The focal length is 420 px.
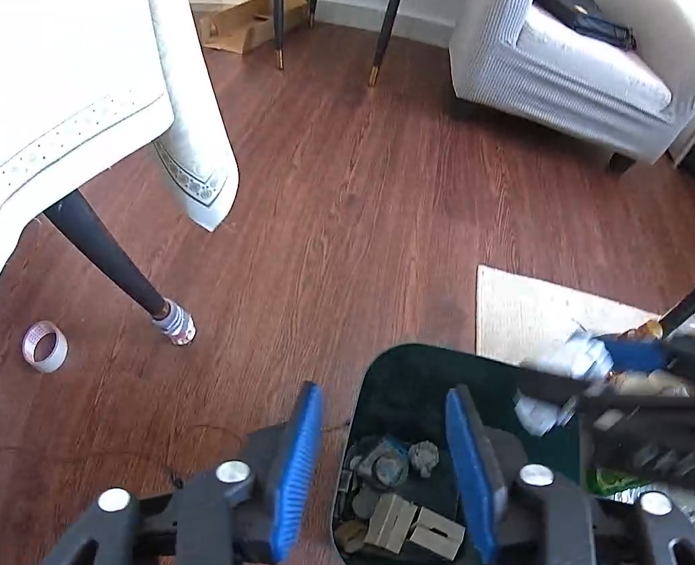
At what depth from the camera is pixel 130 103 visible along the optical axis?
228 millimetres

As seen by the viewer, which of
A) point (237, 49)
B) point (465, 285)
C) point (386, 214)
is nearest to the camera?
point (465, 285)

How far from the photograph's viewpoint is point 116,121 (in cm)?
22.6

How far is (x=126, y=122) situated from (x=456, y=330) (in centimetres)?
61.9

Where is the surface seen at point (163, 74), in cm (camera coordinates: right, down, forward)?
(-14.2, -15.7, 26.4)

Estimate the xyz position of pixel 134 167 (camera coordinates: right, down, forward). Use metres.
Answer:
(-0.508, -0.270, 0.861)

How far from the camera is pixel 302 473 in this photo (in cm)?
8.9

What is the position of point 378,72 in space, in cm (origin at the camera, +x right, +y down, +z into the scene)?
(8.8, -67.2, 120.3)

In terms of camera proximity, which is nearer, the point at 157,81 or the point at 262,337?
the point at 157,81

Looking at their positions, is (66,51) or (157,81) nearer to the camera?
(66,51)

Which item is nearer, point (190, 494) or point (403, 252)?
point (190, 494)

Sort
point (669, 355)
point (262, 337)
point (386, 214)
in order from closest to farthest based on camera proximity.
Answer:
point (669, 355) → point (262, 337) → point (386, 214)

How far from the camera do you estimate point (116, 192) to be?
0.81 metres

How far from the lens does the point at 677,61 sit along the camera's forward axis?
0.75m

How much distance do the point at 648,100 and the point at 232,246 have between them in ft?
3.54

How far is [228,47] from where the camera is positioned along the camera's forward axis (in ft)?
3.96

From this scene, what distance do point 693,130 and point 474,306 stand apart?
135.0cm

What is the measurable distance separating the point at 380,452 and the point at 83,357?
0.52 m

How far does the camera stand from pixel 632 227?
0.95 m

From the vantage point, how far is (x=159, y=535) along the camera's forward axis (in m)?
0.07

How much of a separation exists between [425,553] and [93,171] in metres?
0.57

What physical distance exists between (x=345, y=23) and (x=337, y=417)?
145.5cm

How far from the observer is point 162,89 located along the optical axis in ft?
0.82
